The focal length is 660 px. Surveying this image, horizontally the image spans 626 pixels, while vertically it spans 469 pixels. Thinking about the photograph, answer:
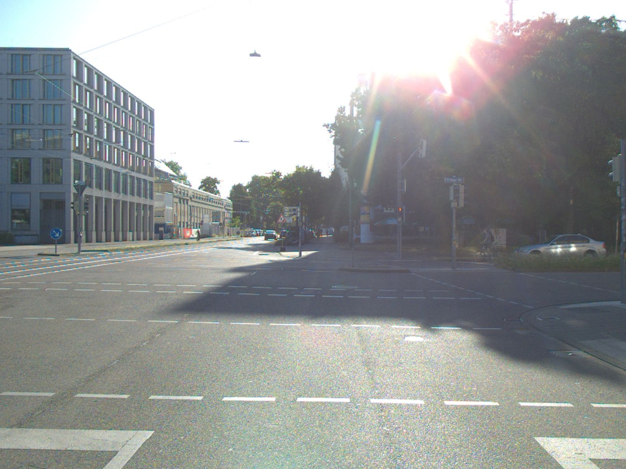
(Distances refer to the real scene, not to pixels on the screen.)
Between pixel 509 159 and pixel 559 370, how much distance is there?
3582 centimetres

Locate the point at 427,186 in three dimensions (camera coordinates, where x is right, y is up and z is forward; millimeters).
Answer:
(7855, 3145, 44789)

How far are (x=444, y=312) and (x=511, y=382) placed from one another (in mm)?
6335

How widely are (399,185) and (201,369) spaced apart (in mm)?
33792

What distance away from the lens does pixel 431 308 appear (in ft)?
46.0

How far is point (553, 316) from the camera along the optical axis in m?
12.4

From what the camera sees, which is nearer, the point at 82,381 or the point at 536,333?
the point at 82,381

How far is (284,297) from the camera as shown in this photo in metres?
15.8

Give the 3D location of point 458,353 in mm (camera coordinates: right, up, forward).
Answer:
(1975, -1543, 8837)

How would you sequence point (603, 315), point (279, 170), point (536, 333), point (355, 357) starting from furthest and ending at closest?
point (279, 170), point (603, 315), point (536, 333), point (355, 357)

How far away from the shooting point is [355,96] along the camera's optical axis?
168 ft

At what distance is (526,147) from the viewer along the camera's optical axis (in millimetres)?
41405

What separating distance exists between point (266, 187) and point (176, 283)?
197 ft

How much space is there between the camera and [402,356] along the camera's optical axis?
8.54 m

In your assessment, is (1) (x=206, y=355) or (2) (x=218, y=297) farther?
(2) (x=218, y=297)

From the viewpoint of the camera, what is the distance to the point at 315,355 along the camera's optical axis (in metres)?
8.64

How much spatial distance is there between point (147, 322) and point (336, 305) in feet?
14.7

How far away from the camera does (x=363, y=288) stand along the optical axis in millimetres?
18525

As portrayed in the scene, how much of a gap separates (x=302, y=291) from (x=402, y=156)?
1102 inches

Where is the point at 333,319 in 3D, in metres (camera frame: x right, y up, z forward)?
(0.38, -1.49, 12.09)

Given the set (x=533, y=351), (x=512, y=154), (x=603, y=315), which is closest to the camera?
(x=533, y=351)

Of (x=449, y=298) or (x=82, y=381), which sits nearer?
(x=82, y=381)

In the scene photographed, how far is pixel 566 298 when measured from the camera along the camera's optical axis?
16.0 meters
